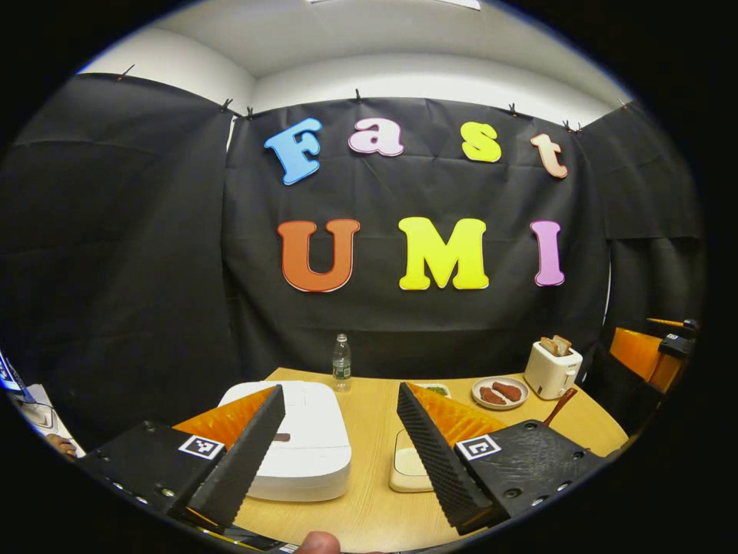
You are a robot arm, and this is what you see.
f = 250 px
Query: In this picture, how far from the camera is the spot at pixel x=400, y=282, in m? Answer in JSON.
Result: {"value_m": 0.83}
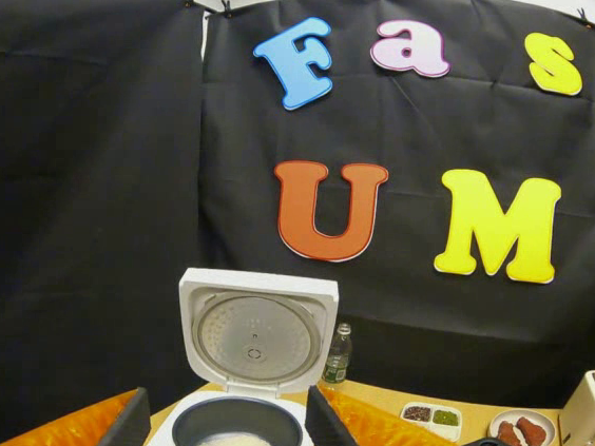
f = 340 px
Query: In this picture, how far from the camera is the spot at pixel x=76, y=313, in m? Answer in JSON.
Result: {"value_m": 0.69}
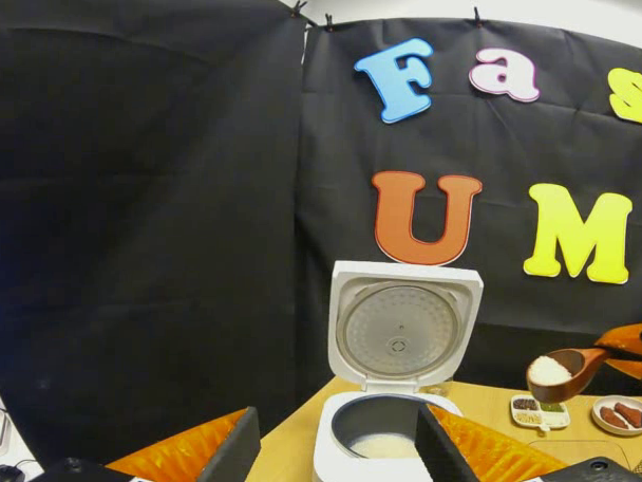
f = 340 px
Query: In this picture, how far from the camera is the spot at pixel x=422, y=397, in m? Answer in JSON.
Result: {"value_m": 0.47}
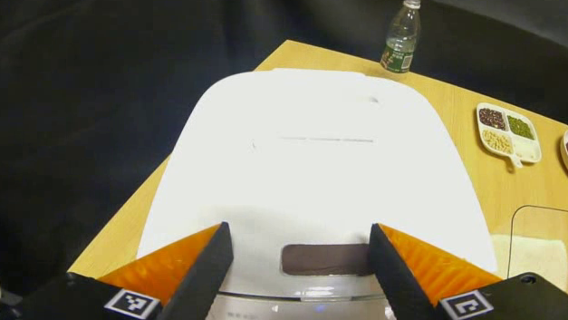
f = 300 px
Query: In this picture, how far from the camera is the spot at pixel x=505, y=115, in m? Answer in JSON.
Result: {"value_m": 0.45}
